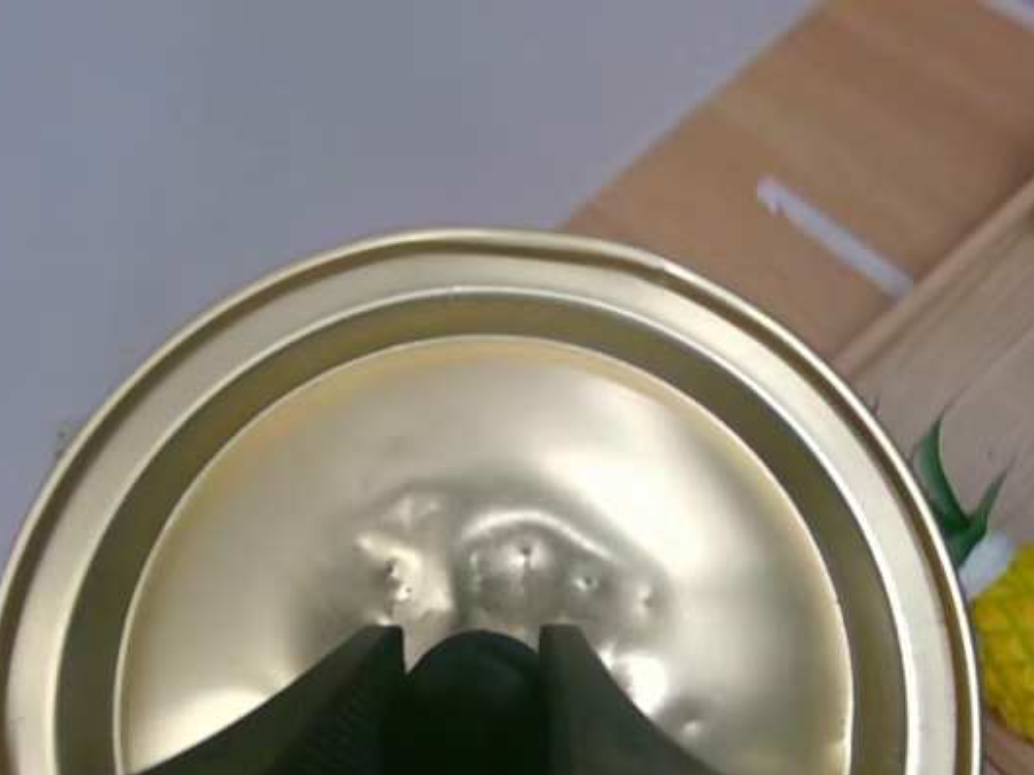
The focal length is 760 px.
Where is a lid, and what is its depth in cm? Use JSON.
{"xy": [433, 433], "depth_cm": 15.1}
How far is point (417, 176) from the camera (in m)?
0.39
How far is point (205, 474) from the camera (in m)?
0.15
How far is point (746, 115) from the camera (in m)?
0.40
